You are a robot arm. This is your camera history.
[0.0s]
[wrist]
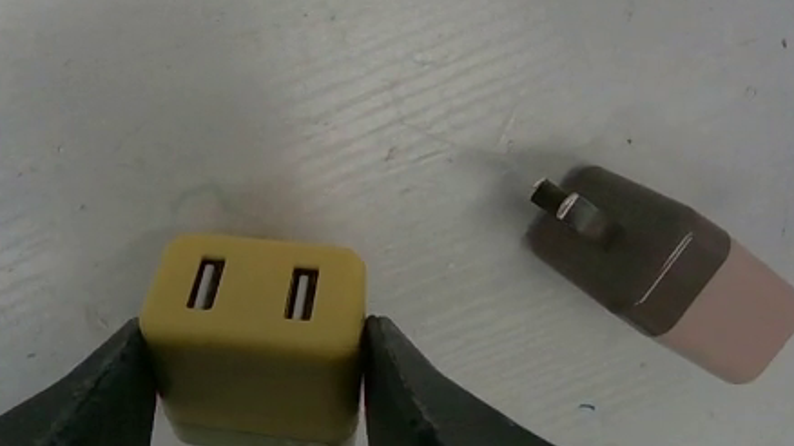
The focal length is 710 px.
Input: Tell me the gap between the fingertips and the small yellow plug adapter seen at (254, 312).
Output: around 0.8 inches
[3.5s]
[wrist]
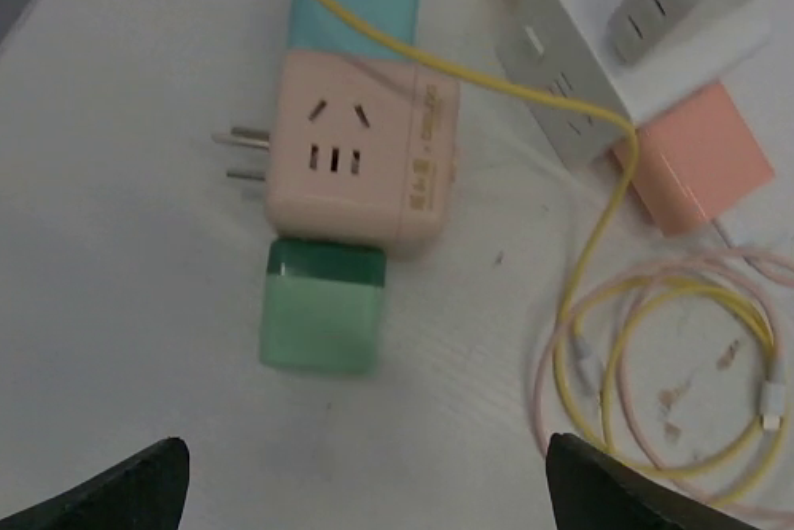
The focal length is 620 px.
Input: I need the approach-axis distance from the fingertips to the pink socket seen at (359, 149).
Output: around 3.6 inches
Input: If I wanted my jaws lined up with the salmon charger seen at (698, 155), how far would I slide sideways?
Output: right by 4.5 inches
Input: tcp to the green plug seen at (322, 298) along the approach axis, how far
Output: around 2.8 inches
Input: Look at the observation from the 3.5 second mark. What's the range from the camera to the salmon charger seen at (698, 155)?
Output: around 8.7 inches
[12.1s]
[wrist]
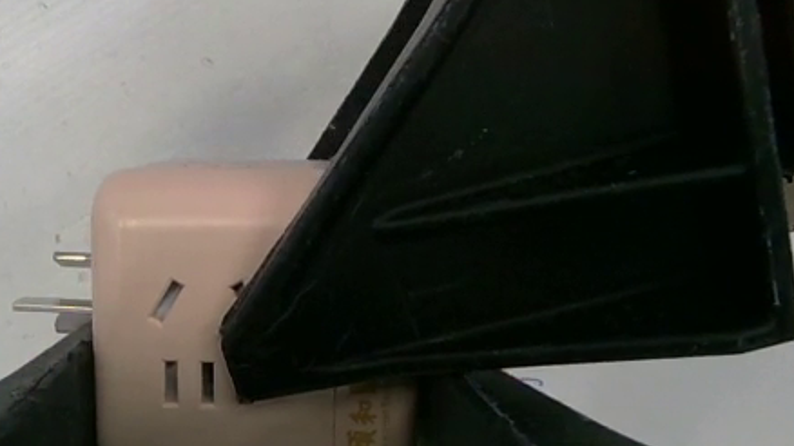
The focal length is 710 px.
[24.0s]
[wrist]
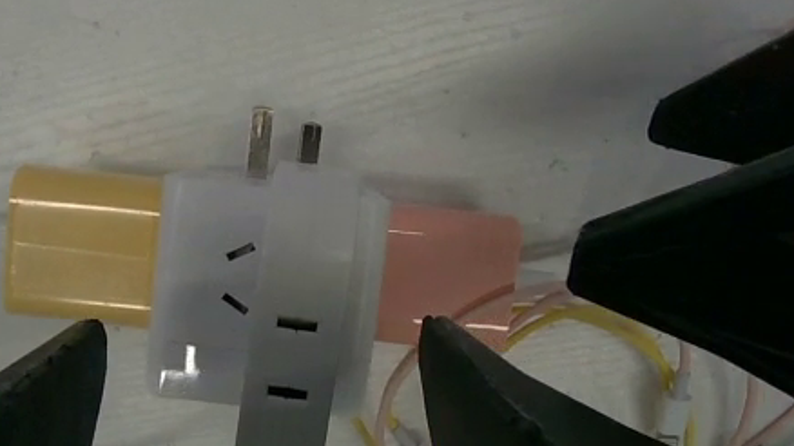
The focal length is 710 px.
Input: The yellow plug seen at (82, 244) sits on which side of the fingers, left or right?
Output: left
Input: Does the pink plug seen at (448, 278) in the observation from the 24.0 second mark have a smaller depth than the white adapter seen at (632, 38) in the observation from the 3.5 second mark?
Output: no
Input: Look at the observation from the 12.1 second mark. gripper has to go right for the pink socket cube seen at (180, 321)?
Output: no
